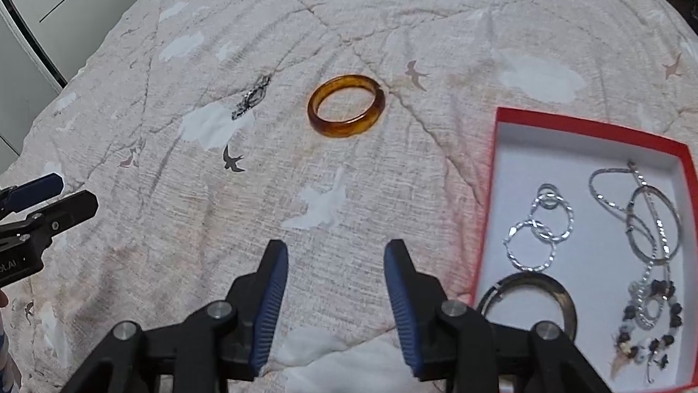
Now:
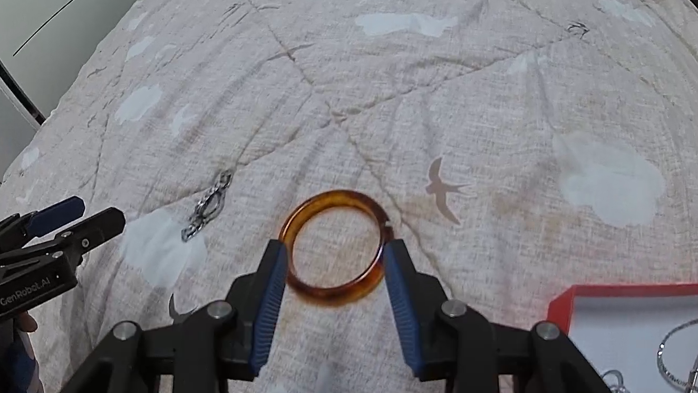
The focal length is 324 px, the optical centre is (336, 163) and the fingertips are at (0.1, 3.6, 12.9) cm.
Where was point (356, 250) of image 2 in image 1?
[360, 106]
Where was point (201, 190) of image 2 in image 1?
[247, 89]
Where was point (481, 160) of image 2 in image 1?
[442, 62]
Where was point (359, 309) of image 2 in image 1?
[362, 135]
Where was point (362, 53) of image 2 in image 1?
[364, 6]
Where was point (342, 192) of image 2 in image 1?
[351, 76]
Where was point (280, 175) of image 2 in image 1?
[307, 72]
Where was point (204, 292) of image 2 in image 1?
[252, 143]
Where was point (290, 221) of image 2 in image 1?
[317, 93]
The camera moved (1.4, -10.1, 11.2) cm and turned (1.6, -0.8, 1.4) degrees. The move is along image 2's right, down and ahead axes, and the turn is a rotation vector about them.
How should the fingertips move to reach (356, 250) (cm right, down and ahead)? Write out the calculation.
Same point in image 1: (360, 106)
Lens distortion: small
Without the rotation = (360, 106) rotated by (-1.6, 0.8, -1.4) degrees = (363, 115)
Shift in y = 115 − 250 = -135 px
Pixels from centre = 115 − 163 = -48 px
Depth = (focal length × move down − pixels from centre × move ahead) ÷ shift = (324 × (-10.1) − (-48) × 11.2) ÷ (-135) = (-3272.4 − (-537.6)) ÷ (-135) = -2734.8 ÷ (-135) = 20.3 cm
Right of the camera ≈ 1.3 cm
Down from the camera ≈ 5.6 cm
From the fingertips = (right, down, depth) − fingertips = (1.3, 5.6, 20.3) − (0.1, 3.6, 12.9) = (1.2, 2.0, 7.4) cm
If I closed now, would that point be between the fingertips? no
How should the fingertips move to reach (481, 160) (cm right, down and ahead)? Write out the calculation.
Same point in image 1: (442, 62)
Lens distortion: too large to triangulate
Depth ≈ 21.1 cm
Right of the camera ≈ 10.1 cm
Down from the camera ≈ -0.2 cm
From the fingertips = (right, down, depth) − fingertips = (10.1, -0.2, 21.1) − (0.1, 3.6, 12.9) = (10.0, -3.8, 8.2) cm
If I closed now, would that point be between the fingertips? no
